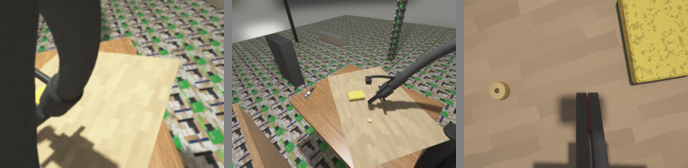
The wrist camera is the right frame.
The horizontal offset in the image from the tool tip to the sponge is 6.4 cm to the right.
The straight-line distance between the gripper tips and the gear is 10.6 cm.
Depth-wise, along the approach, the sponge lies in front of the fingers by 3.5 cm.
